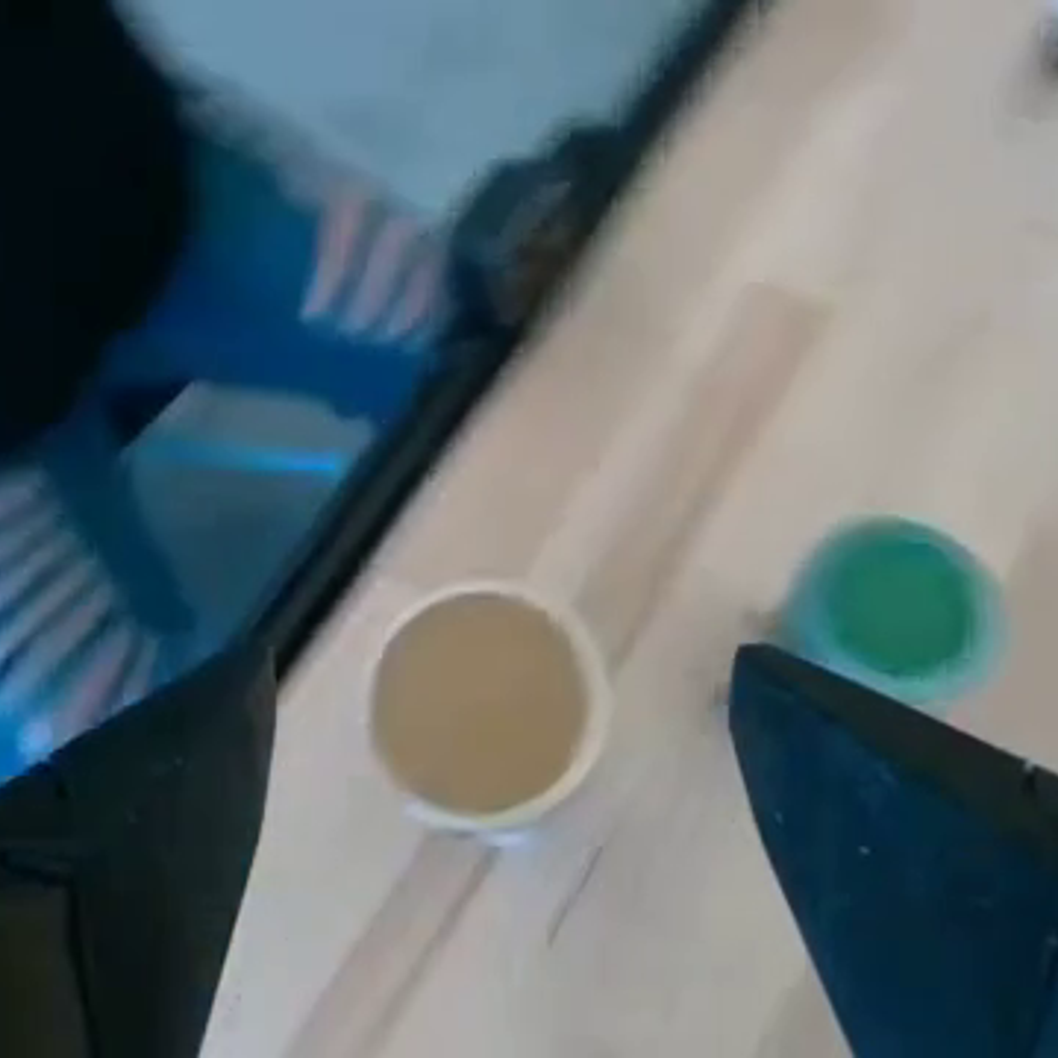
Width-wise, the tan can comes in at 58 mm.
In this image, the depth of the tan can is roughly 225 mm.
